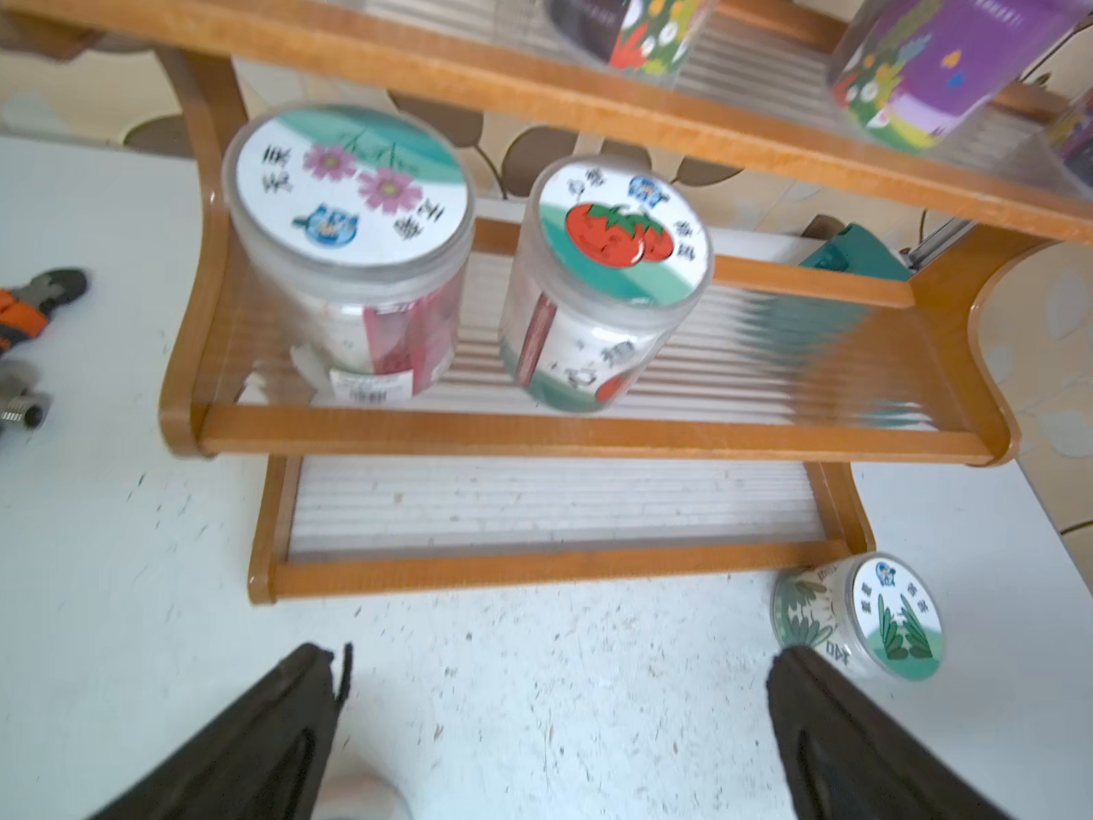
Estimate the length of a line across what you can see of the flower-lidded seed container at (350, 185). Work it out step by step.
Real span ≈ 7.7 cm
Edges: (274, 286), (471, 188)
Span in the image = √((471 - 274)² + (286 - 188)²) = 220 px
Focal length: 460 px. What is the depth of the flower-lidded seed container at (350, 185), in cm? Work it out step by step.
Distance from the camera = focal length × real span / span in the image = 460 × 7.7 / 220 = 16.1 cm
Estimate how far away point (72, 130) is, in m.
0.425
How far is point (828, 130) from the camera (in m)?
0.162
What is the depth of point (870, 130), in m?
0.172
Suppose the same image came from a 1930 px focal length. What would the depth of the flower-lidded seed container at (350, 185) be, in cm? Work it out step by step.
Distance from the camera = focal length × real span / span in the image = 1930 × 7.7 / 220 = 67.5 cm
